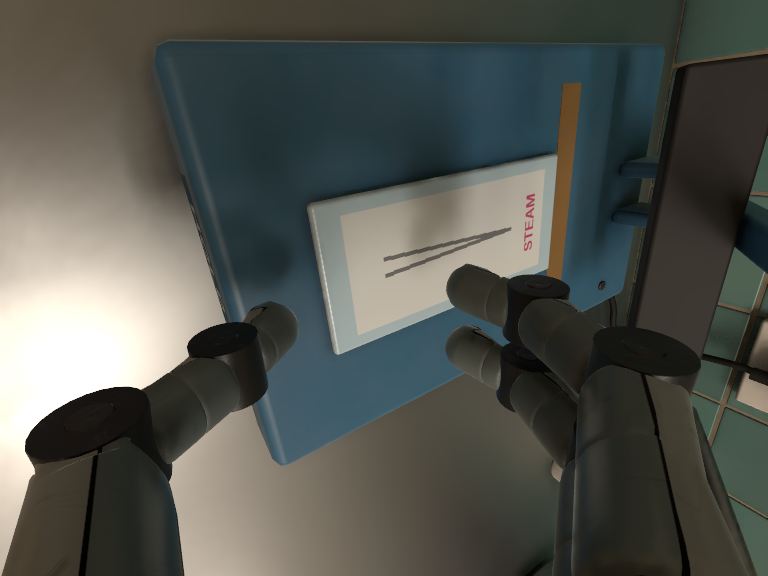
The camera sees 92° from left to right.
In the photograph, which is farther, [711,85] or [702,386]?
[702,386]

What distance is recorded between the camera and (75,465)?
0.204ft

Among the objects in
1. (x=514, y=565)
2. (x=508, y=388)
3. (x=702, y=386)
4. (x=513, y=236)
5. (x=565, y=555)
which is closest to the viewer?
(x=565, y=555)

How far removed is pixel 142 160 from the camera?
14.8cm

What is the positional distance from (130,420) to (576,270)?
0.269m

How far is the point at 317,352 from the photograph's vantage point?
17.0 centimetres

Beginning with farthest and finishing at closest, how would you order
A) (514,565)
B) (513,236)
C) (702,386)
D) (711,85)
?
(514,565), (702,386), (513,236), (711,85)

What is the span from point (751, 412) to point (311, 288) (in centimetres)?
42.7

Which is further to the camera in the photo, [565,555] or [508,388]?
[508,388]

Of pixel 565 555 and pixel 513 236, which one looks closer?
pixel 565 555

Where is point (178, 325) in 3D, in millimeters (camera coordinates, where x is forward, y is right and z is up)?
(173, -96, -17)

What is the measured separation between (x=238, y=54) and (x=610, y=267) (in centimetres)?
28.4

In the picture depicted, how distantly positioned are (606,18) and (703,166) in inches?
6.69

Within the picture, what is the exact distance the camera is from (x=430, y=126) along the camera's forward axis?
0.544ft

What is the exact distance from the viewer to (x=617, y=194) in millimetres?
262

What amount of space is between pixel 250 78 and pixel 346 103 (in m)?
0.036

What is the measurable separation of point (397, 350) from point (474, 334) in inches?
3.05

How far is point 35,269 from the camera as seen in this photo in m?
0.141

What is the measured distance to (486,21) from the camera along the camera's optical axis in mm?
211

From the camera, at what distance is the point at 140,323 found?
0.541 ft

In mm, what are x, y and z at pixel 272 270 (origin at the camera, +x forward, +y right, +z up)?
(148, -44, 7)

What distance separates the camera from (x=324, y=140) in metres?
0.143

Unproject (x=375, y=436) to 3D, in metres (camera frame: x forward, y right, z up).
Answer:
(0.265, -0.006, -0.105)
